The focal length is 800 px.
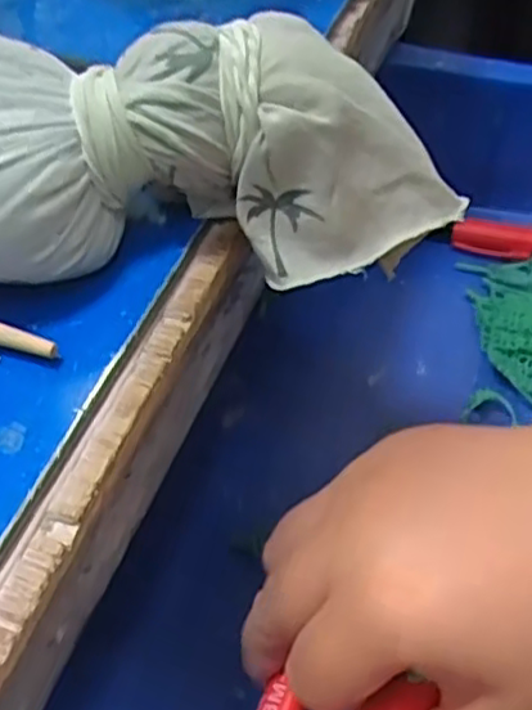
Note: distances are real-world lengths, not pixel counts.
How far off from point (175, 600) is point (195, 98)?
0.602 feet

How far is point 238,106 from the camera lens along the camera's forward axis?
189 mm

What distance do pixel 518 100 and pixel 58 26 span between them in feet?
0.666

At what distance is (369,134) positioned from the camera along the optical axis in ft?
0.664

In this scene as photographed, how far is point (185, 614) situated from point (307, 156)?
0.577 feet

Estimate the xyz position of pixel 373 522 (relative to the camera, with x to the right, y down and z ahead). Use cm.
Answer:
(2.8, 4.4, 21.0)

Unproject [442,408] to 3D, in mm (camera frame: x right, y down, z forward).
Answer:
(78, 24, 359)

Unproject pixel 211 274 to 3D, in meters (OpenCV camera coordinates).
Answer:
(-0.014, -0.021, 0.209)

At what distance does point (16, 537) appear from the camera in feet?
0.532

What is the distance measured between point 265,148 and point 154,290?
4.3 cm

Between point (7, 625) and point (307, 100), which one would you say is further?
point (307, 100)

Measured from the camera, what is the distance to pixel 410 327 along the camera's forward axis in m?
0.370

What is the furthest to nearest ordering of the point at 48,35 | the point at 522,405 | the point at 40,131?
the point at 522,405
the point at 48,35
the point at 40,131

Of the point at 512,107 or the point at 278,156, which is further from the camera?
the point at 512,107

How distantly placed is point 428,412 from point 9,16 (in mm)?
230

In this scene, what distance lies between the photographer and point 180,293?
8.08 inches

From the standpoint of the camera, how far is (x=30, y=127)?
17.6cm

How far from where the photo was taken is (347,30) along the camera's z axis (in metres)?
0.278

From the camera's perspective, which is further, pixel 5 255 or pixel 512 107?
pixel 512 107

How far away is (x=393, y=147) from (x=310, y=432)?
0.518 feet

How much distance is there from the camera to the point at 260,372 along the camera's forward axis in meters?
0.342

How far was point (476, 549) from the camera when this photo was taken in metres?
0.199

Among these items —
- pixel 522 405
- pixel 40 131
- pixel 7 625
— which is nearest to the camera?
pixel 7 625
